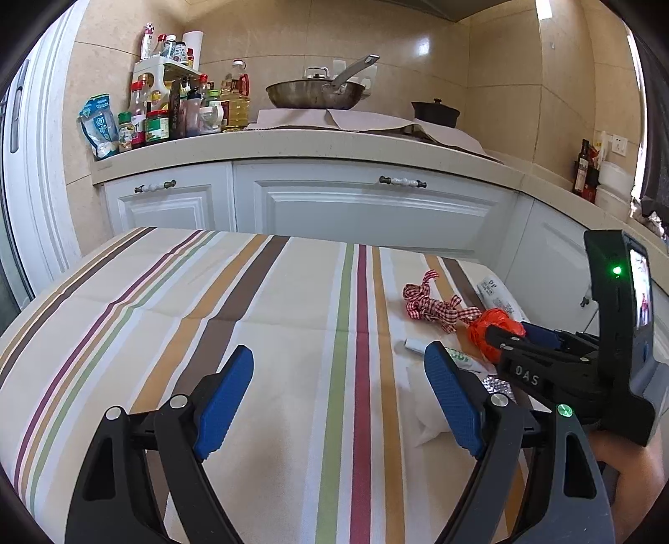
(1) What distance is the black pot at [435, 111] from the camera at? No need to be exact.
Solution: 695 millimeters
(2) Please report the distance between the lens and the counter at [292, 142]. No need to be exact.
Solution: 474 millimeters
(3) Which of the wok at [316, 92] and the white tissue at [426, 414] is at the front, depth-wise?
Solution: the white tissue
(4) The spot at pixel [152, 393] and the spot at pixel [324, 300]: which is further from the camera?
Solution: the spot at pixel [324, 300]
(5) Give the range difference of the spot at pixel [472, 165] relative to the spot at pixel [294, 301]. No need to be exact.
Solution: 262 millimeters
